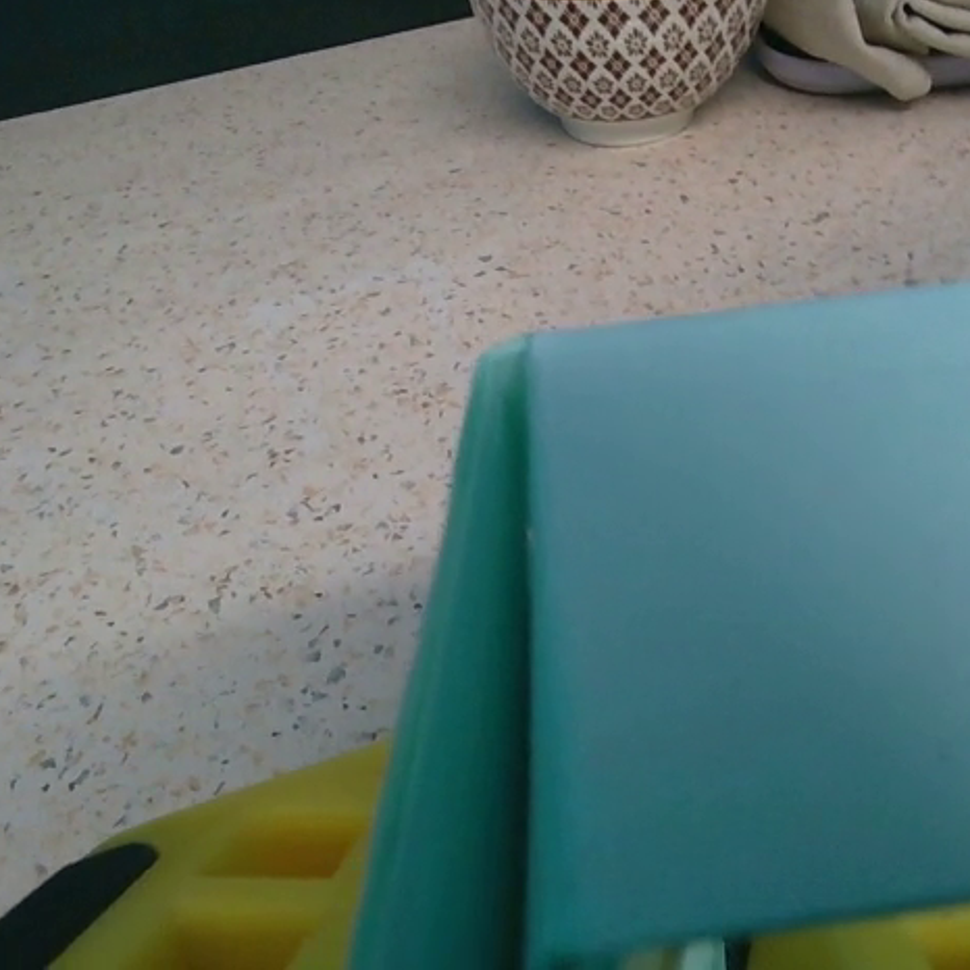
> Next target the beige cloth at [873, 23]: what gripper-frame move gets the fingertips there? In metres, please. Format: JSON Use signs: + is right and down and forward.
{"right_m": 0.092, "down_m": -0.084, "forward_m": 0.250}
